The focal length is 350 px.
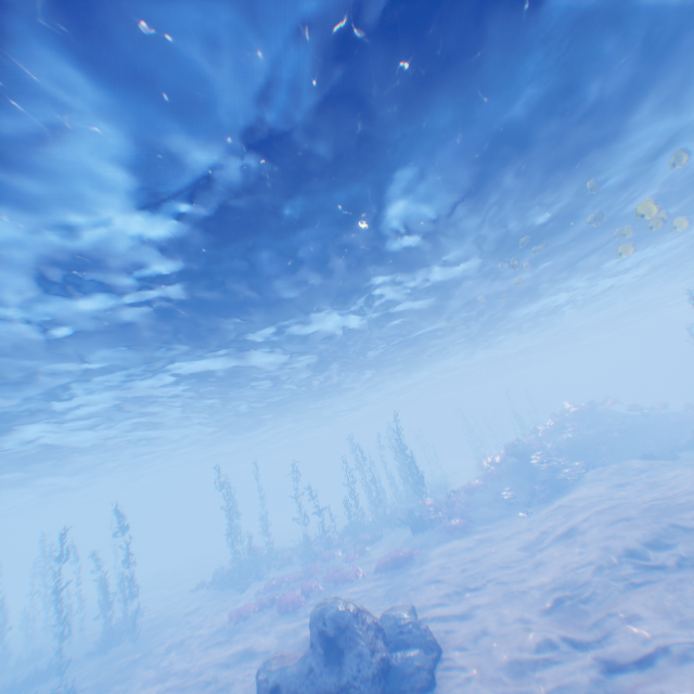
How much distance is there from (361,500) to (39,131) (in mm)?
51037

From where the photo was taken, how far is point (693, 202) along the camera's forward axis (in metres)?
17.7

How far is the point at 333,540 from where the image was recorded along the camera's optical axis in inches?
1065

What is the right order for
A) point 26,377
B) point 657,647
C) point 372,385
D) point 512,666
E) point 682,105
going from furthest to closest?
point 372,385, point 26,377, point 682,105, point 512,666, point 657,647

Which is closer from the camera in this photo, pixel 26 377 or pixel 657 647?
pixel 657 647

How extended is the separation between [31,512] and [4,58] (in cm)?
7114

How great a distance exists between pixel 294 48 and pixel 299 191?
3289 mm

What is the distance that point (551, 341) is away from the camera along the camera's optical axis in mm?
49250

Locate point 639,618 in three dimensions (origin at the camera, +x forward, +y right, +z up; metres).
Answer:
(8.23, 6.93, -6.44)

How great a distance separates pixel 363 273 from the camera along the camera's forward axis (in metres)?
14.3

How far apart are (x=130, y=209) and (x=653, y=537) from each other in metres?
17.3

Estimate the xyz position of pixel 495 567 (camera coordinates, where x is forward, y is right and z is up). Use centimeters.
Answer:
(1415, 604, -900)

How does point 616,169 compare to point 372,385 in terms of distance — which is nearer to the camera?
point 616,169

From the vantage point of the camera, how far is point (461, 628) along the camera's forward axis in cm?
1100

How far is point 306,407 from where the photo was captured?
1555 inches

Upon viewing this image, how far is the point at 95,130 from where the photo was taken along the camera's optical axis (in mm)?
6293

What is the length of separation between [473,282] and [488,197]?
746cm

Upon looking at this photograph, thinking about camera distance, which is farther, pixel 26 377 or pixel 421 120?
pixel 26 377

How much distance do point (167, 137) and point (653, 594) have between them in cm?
1536

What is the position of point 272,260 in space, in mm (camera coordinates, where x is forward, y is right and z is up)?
(11586, -2480, 2878)

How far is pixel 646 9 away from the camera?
7.29 metres

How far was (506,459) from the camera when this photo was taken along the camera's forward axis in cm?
2681

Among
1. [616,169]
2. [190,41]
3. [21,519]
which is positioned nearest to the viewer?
[190,41]
